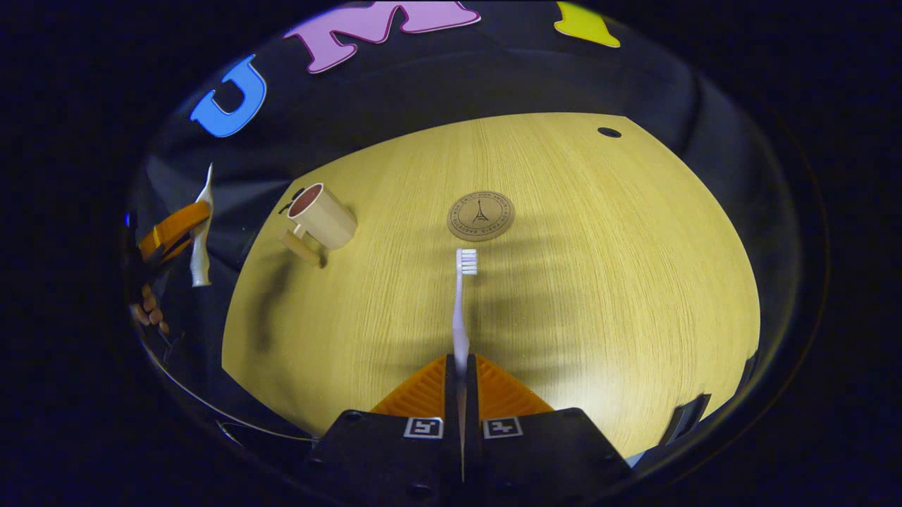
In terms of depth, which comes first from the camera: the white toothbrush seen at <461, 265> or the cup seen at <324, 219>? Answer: the white toothbrush
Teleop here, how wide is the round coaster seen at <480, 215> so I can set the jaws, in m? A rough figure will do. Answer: 0.09 meters
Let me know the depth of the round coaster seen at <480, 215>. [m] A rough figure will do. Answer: 0.30 meters
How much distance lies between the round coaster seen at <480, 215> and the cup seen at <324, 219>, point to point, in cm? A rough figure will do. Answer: 23 centimeters
